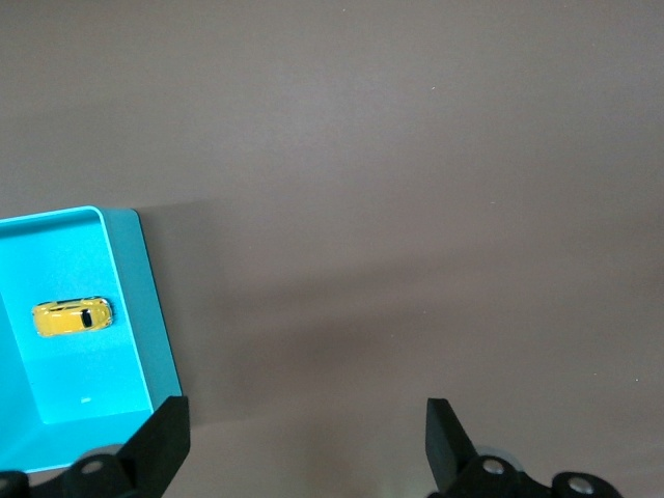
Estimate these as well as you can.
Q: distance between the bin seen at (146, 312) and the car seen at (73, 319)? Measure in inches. About 4.2 inches, straight-line.
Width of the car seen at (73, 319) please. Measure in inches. Approximately 1.8 inches.
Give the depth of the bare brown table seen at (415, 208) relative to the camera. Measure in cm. About 55.8 centimetres from the camera.
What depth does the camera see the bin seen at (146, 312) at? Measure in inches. 21.2 inches from the camera.
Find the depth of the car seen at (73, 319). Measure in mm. It's 547 millimetres away.
